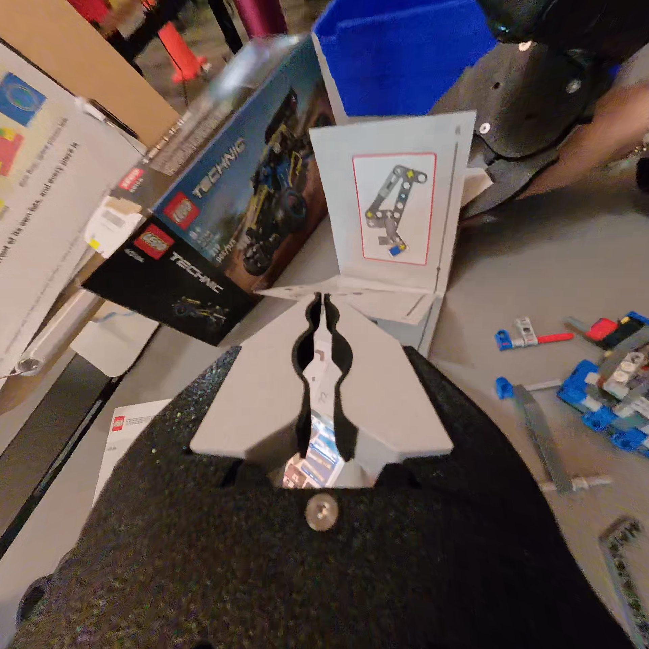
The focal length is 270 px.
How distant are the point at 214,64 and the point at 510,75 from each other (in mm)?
3574

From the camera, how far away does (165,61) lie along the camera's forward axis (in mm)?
3060

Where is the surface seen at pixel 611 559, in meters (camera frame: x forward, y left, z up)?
(0.148, -0.157, -0.128)

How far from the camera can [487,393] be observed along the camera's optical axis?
0.20 m

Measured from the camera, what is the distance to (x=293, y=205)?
280 mm

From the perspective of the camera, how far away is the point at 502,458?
0.206 ft

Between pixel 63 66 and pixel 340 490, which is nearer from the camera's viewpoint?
pixel 340 490

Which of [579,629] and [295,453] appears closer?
[579,629]

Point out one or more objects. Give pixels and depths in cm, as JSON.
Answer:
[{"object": "partly built blue-and-grey assembly", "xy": [611, 396], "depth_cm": 16.7}, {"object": "box", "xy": [225, 211], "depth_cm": 22.7}, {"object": "booklet", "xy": [389, 211], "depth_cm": 20.4}, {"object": "blue bin", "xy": [385, 63], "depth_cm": 30.5}, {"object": "red axle", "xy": [556, 337], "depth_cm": 19.8}]

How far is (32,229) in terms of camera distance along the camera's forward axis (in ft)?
0.74

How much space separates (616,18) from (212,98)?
0.25 m

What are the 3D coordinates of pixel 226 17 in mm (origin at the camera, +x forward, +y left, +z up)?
(1727, 623, 1947)

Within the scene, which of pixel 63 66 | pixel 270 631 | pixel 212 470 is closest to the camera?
pixel 270 631

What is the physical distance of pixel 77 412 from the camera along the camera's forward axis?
33.6 cm

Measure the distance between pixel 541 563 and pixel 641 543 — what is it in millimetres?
193

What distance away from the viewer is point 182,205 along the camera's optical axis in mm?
200

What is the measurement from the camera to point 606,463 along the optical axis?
6.65 inches

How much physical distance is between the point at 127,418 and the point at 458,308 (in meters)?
0.36
